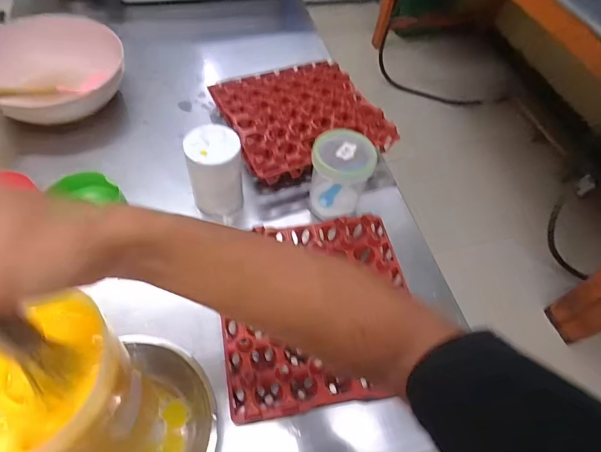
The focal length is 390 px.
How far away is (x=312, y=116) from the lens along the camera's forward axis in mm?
782

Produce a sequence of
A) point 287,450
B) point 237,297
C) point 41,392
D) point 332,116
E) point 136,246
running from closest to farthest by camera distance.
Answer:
point 136,246
point 237,297
point 41,392
point 332,116
point 287,450

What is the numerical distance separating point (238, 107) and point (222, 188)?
217 mm

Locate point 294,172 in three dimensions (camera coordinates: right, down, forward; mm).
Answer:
(-11, -95, 711)

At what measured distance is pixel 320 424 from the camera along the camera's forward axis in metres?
0.790

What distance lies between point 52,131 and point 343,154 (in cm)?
63.2

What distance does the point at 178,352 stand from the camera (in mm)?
482

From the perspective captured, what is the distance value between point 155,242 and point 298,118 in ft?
2.021

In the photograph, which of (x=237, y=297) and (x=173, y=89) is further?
(x=173, y=89)

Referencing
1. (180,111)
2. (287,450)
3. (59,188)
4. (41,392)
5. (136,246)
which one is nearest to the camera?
(136,246)

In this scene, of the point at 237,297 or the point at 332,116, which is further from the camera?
the point at 332,116

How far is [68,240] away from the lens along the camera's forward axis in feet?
0.561

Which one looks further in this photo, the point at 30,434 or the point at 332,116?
the point at 332,116

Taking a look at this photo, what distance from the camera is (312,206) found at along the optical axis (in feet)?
2.387

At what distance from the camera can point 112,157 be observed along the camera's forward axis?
843 millimetres

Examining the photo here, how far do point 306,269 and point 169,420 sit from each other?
15.22 inches

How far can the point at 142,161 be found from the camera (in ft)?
2.788

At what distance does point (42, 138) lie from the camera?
0.812 m

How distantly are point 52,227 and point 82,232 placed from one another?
0.013 metres

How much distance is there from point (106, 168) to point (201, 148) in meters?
0.339

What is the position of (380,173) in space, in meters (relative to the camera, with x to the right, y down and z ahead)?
(0.163, -0.106, 0.813)

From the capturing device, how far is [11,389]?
0.283 metres

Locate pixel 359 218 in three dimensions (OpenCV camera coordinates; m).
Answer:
(0.100, -0.013, 0.677)
